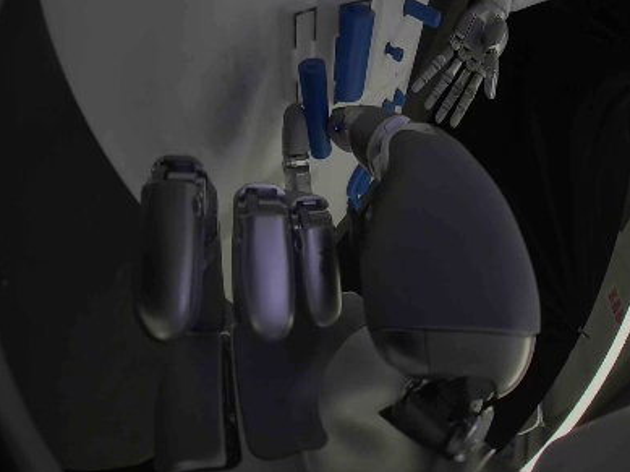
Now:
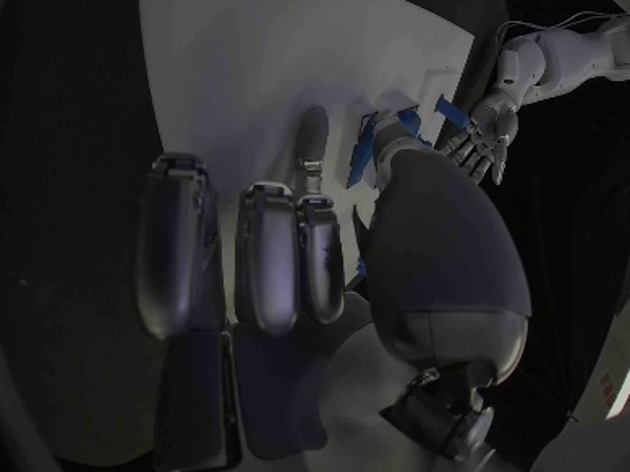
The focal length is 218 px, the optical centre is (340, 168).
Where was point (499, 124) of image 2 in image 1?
[487, 34]
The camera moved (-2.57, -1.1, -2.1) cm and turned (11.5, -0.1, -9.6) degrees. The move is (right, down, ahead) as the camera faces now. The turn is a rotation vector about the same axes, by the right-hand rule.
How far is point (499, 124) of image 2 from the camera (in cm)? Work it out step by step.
Same point in image 1: (487, 34)
Lens distortion: too large to triangulate
Estimated depth ≈ 34.1 cm
